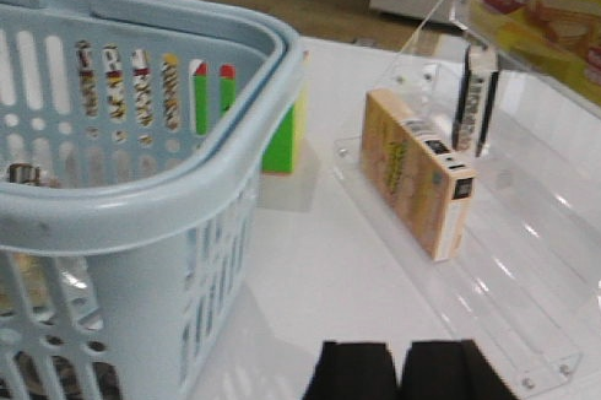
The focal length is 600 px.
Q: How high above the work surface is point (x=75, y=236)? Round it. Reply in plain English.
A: It's 18 cm up.
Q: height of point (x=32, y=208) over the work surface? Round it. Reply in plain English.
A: It's 19 cm up.
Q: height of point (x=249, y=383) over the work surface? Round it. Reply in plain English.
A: Its height is 0 cm.
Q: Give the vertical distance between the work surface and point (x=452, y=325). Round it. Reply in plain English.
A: It's 0 cm up.
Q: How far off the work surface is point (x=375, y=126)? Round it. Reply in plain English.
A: Its height is 6 cm.
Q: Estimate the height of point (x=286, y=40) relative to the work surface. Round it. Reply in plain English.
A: Its height is 19 cm.
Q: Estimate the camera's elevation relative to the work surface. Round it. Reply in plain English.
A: It's 32 cm up.
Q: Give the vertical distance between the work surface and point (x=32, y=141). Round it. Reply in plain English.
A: It's 8 cm up.
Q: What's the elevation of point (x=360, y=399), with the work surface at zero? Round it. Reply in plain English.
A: Its height is 24 cm.
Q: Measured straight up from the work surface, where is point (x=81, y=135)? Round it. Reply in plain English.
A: It's 9 cm up.
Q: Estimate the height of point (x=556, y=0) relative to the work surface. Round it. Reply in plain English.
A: Its height is 20 cm.
